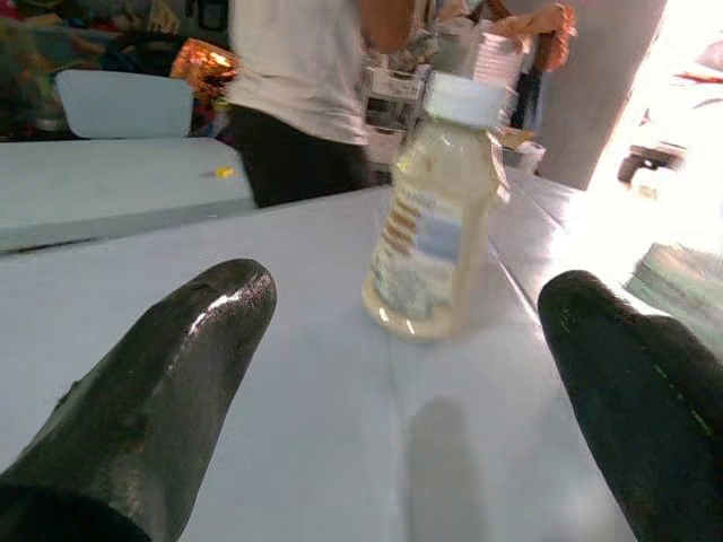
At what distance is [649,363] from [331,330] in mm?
188

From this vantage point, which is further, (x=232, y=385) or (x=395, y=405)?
(x=395, y=405)

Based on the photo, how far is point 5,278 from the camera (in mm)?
235

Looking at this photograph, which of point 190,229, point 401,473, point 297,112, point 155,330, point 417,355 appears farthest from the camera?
point 297,112

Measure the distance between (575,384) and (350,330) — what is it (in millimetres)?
170

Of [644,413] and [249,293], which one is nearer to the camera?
[644,413]

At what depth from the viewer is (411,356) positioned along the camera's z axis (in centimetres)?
23.8

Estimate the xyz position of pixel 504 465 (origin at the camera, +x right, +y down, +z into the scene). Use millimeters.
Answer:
(57, 80, 184)

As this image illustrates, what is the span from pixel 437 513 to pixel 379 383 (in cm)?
6.6

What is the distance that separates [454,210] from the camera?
215 mm

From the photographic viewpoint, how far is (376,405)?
0.657ft

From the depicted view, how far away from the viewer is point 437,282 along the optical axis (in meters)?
0.230

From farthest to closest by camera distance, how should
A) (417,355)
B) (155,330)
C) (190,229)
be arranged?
(190,229)
(417,355)
(155,330)

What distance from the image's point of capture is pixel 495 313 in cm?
29.8

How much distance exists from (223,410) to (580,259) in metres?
0.428

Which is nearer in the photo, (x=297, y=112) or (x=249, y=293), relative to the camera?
(x=249, y=293)

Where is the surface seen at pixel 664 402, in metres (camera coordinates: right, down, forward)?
(0.043, 0.019, 0.065)

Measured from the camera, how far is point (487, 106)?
20.2 centimetres

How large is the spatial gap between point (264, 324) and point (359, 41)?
2.954 feet

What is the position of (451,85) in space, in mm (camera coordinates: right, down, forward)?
(40, -81, 205)

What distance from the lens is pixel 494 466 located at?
0.182m

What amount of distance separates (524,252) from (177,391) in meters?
0.399

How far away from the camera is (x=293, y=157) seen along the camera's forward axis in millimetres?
901
